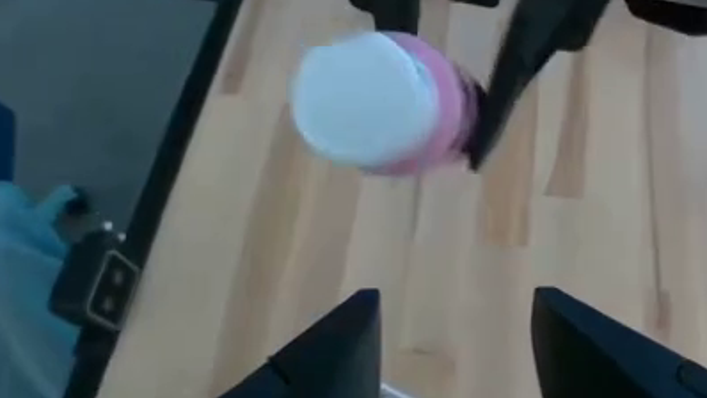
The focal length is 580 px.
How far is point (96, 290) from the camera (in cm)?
35.2
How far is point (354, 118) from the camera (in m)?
0.116
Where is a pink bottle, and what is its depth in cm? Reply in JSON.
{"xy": [381, 100], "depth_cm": 11.5}
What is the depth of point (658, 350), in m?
0.077
